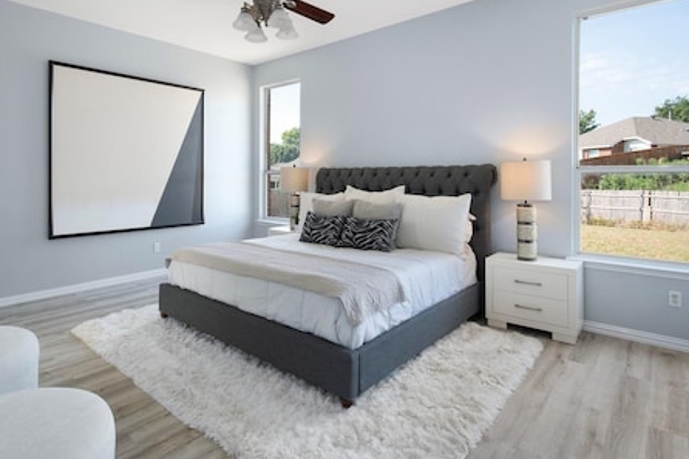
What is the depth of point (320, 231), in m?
3.473
